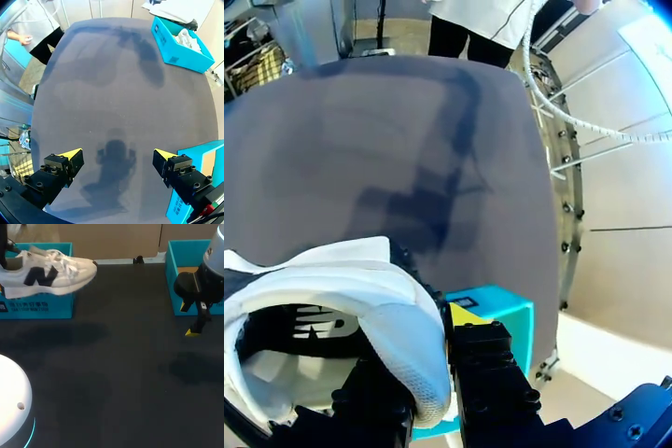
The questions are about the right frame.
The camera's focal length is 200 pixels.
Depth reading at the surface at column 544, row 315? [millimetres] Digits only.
477
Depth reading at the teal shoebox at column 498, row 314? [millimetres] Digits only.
278
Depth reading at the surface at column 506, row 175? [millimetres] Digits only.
460
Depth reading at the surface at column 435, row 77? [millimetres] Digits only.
426
